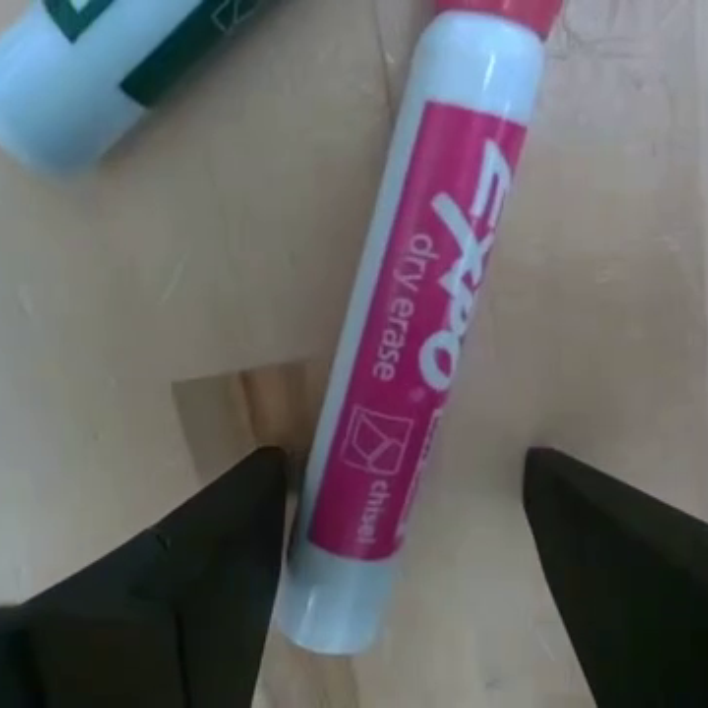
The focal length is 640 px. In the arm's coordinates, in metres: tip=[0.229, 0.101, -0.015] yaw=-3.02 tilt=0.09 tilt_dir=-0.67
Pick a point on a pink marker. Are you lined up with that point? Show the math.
Pink marker: pixel (421, 335)
Where the gripper would land: (407, 466)
Offset right in the picture ≈ 0.001 m
Offset up in the picture ≈ 0.027 m
Picture right, in the arm's axes = (cos(yaw), sin(yaw)) = (cos(-3.02), sin(-3.02)) = (-0.993, -0.121)
Picture up, in the arm's axes = (-sin(yaw), cos(yaw)) = (0.121, -0.993)
Move = offset right * picture right + offset up * picture up = 0.001 * (-0.993, -0.121) + 0.027 * (0.121, -0.993) = (0.002, -0.027) m
Target = tip + move = (0.229, 0.101) + (0.002, -0.027) = (0.231, 0.074) m
Length of the move = sqrt(0.002^2 + (-0.027)^2) = 0.027 m
Lined up (within 0.02 m)? 0.027 >= 0.02, so no
